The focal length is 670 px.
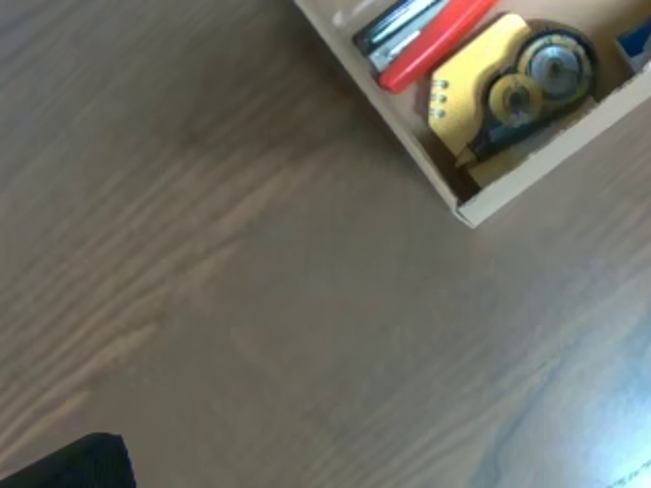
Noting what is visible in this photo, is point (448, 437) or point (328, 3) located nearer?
point (328, 3)

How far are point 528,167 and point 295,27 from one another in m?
0.203

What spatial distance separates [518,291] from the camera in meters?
0.371

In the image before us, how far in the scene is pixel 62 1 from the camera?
0.473 meters

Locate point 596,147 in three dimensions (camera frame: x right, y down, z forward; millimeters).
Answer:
(155, -55, 363)

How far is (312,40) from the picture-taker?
41.8 centimetres

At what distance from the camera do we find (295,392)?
0.408 metres

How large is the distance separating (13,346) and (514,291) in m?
0.322

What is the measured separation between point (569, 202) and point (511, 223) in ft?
0.114

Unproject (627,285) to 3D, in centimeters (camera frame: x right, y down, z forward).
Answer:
(16.9, 2.3, 35.3)

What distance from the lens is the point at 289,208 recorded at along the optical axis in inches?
16.38

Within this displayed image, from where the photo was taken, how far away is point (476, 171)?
14.39 inches

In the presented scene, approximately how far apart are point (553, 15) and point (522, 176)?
14.3cm

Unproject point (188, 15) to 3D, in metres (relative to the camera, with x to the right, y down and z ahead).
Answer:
(-0.085, -0.147, 0.445)

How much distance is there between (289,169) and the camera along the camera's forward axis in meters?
0.417

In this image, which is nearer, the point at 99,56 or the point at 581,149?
the point at 581,149

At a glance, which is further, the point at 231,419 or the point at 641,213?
the point at 231,419

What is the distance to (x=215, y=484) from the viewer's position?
41.9cm

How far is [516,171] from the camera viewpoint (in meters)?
0.272

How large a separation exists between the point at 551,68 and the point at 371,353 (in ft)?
0.628

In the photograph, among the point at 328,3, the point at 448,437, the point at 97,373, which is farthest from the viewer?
the point at 97,373

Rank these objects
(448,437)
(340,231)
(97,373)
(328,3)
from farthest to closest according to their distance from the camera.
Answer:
(97,373) > (340,231) > (448,437) > (328,3)

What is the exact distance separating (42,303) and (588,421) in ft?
1.138
